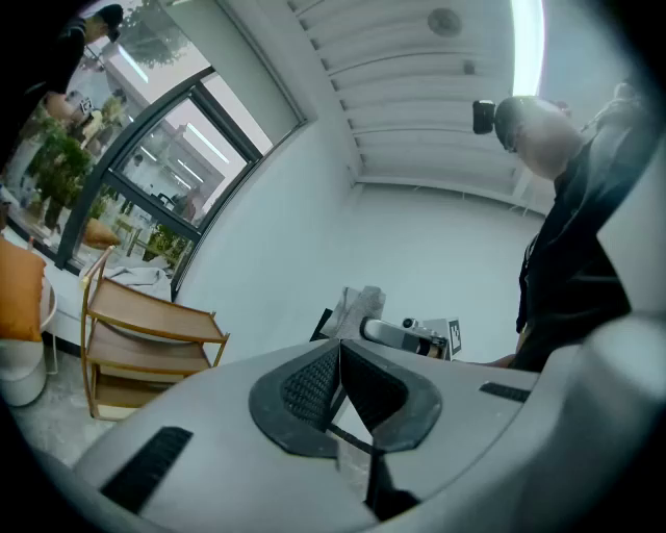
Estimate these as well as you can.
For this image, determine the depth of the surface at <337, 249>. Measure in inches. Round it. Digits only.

68

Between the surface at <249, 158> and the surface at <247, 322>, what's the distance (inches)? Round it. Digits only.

56

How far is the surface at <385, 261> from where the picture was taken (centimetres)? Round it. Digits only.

147

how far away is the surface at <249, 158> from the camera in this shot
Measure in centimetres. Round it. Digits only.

109

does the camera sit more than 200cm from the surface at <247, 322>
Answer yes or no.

no

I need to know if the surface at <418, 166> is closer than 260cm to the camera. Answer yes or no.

yes

